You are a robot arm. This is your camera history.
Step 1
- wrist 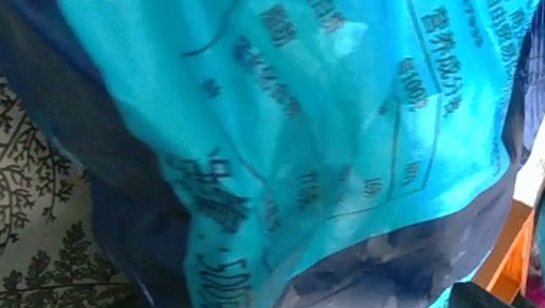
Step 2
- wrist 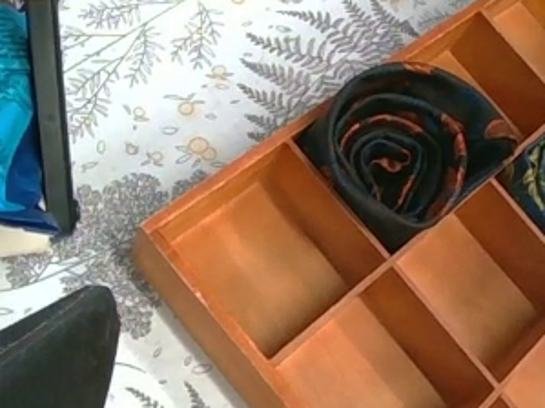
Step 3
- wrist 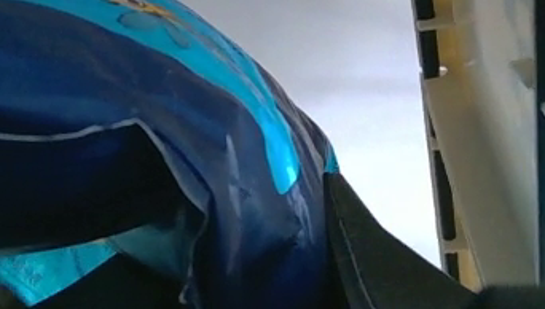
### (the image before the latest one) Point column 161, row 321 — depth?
0.403 m

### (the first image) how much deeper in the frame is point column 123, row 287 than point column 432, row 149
0.041 m

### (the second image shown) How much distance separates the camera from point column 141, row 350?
0.394 m

